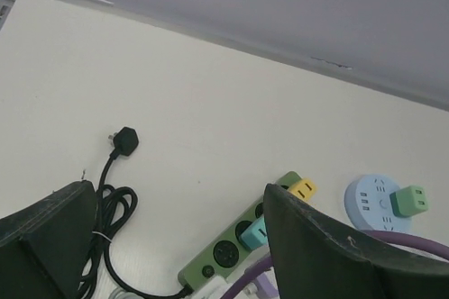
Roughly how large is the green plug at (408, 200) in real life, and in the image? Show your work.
Real size ≈ 5.0 cm
Endpoints: (392, 206), (424, 196)
Size in the image = sqrt((424 - 392)^2 + (206 - 196)^2) = 34 px
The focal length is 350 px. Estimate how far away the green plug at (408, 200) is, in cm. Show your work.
Distance from the camera = focal length * real size / size in the image = 350 * 5.0 / 34 = 51.5 cm
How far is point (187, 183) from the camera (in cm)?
54.2
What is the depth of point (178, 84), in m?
0.623
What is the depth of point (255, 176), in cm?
57.6
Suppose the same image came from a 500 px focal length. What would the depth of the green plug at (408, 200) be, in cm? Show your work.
Distance from the camera = focal length * real size / size in the image = 500 * 5.0 / 34 = 73.5 cm
